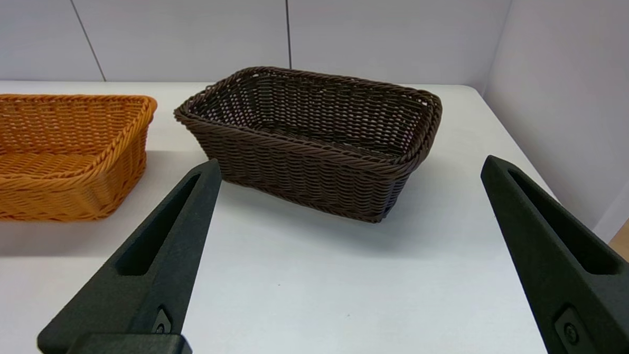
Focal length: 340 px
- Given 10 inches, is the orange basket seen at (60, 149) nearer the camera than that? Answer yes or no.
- no
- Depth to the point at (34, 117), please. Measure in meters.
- 0.471 meters
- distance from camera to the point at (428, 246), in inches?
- 13.8 inches
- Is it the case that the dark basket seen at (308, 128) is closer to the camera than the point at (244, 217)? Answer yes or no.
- no
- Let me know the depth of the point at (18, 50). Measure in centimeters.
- 69.3 centimeters
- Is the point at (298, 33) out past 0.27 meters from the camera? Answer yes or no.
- yes
